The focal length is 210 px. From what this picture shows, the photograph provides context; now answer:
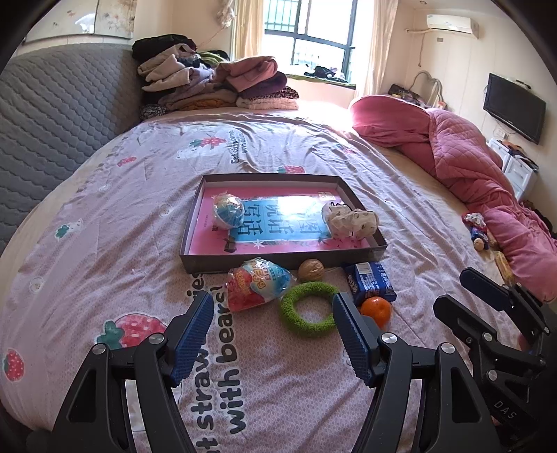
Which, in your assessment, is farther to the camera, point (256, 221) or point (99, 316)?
point (256, 221)

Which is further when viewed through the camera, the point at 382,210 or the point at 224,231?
the point at 382,210

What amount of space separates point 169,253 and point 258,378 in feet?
0.697

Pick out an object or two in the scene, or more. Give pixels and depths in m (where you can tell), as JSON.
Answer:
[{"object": "pink quilt", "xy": [470, 157]}, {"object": "wrapped ball", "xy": [228, 210], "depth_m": 0.303}, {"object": "walnut", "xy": [311, 268], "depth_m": 0.266}, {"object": "snack packet", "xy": [256, 287], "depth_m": 0.220}, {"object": "blue packet", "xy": [370, 280], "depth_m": 0.260}, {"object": "crumpled white bag", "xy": [350, 217], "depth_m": 0.304}]

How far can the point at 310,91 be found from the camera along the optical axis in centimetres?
235.7

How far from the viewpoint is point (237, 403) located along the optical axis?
161 mm

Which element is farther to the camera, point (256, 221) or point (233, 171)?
point (233, 171)

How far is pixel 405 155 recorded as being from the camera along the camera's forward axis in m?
0.767

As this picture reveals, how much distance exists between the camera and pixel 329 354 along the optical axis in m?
0.207

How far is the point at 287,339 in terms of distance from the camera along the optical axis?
0.707 ft

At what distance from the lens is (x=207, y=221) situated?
349mm

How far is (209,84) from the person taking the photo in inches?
39.83

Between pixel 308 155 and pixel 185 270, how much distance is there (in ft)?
1.579

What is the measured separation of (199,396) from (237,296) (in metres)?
0.118

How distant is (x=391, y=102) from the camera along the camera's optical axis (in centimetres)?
69.9

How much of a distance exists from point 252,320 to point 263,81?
1241 millimetres

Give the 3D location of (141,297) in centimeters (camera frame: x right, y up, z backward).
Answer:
(-17.3, -7.6, -23.2)

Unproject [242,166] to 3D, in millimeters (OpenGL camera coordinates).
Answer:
(-79, 177, -504)
